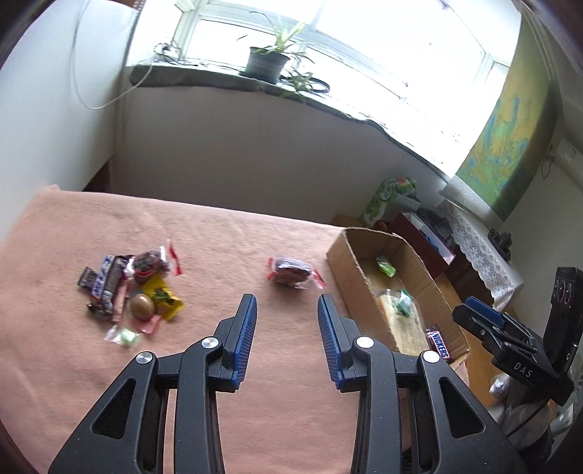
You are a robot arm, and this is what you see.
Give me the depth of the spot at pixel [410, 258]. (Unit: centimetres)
Close to 37.7 cm.

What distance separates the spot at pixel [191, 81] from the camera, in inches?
19.3 in or so.

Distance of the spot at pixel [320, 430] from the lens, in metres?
The depth is 0.168 m.

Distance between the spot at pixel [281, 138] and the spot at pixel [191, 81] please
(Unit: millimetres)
My estimate is 359 mm.

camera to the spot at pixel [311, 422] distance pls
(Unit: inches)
Estimated at 6.8 in.

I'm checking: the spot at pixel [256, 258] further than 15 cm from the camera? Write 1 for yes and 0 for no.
1

